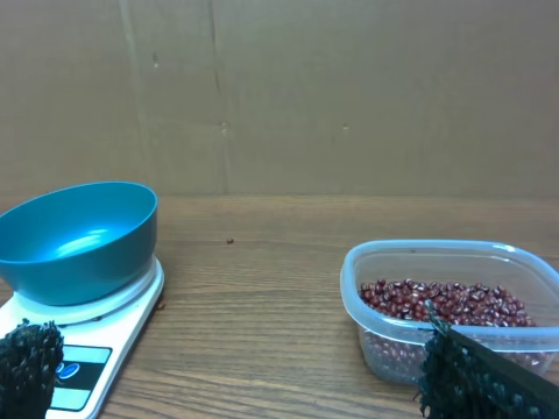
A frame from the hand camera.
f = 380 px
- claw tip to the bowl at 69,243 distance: 40 cm
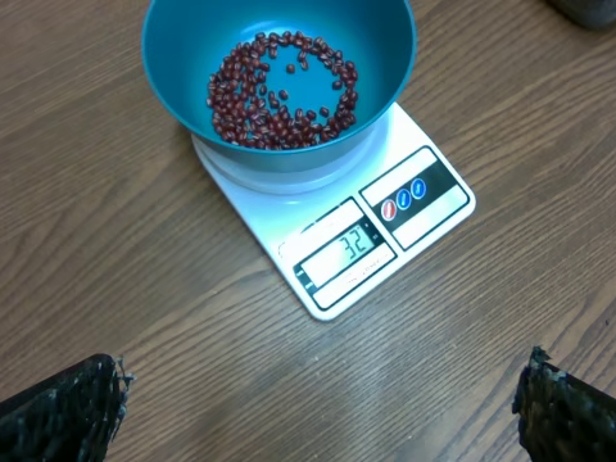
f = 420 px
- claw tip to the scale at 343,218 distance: 21 cm
